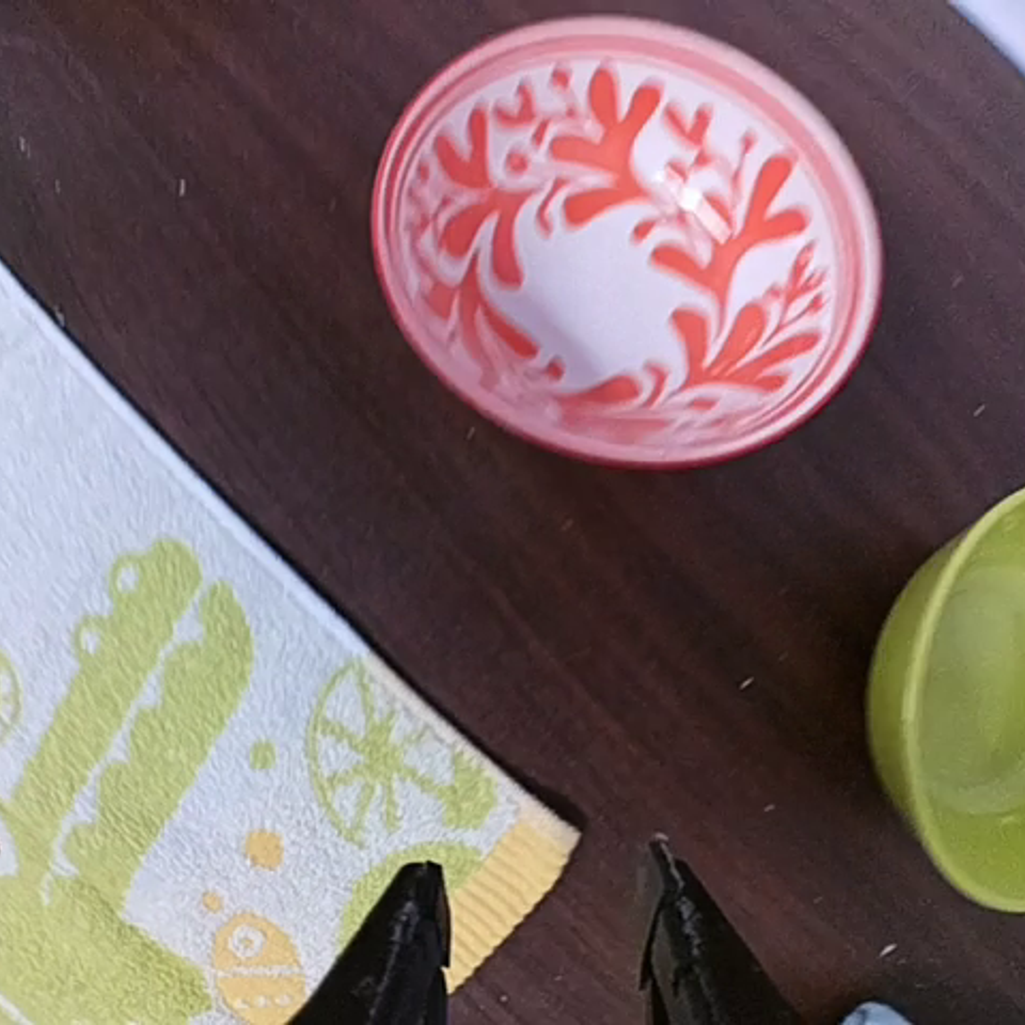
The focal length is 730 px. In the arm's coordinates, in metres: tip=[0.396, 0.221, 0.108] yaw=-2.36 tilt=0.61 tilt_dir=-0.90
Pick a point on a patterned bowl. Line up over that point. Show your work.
Patterned bowl: at (624, 233)
Going straight down, the gripper lands at: (518, 780)
Gap right in the picture ≈ 0.031 m
Gap up in the picture ≈ 0.147 m
Picture right, in the arm's axes = (cos(yaw), sin(yaw)) = (cos(-2.36), sin(-2.36)) = (-0.710, -0.704)
Picture up, in the arm's axes = (-sin(yaw), cos(yaw)) = (0.704, -0.710)
Move = gap right · picture right + gap up · picture up = 0.031 · (-0.710, -0.704) + 0.147 · (0.704, -0.710) = (0.081, -0.126) m
Goal = tip + move = (0.396, 0.221) + (0.081, -0.126) = (0.477, 0.095) m
Length of the move = √(0.081² + (-0.126)²) = 0.150 m
Lined up before the move (within 0.02 m)? 0.150 ≥ 0.02, so no
